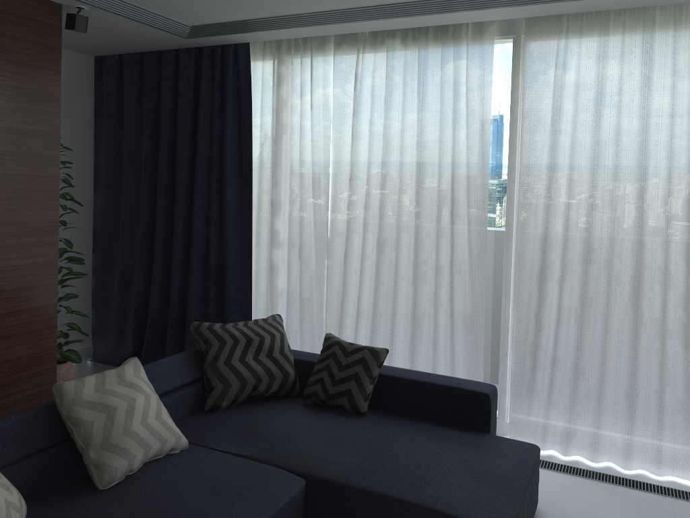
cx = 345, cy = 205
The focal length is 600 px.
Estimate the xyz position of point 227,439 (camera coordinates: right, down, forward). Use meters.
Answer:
(-0.56, 1.12, 2.86)

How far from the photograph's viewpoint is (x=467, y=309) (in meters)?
3.77

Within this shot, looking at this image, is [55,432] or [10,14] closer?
[55,432]

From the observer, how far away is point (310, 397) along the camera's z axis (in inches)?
129

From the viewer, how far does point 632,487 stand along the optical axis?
3129 mm

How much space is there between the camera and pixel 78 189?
4908 mm

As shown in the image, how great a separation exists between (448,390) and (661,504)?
117 centimetres

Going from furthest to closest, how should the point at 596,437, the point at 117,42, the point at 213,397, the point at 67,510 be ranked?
the point at 117,42 → the point at 596,437 → the point at 213,397 → the point at 67,510

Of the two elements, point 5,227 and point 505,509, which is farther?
point 5,227

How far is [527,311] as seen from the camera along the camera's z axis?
11.7 feet

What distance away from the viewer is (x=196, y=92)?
4603 mm

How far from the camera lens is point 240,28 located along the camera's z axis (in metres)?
3.91

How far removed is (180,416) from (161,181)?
2123 mm

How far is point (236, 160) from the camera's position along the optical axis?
14.6ft

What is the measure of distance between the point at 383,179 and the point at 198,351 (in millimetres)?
1582

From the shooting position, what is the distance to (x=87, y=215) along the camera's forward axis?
16.4 ft

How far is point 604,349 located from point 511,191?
1046 millimetres

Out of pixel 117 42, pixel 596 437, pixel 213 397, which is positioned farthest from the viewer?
pixel 117 42

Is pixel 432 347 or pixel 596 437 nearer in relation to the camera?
pixel 596 437

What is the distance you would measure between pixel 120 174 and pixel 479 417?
3.46 metres

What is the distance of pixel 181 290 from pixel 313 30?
87.9 inches

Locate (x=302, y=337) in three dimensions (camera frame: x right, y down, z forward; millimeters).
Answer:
(-305, 938, 4242)

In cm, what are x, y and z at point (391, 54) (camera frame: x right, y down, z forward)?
(30, -99, 391)
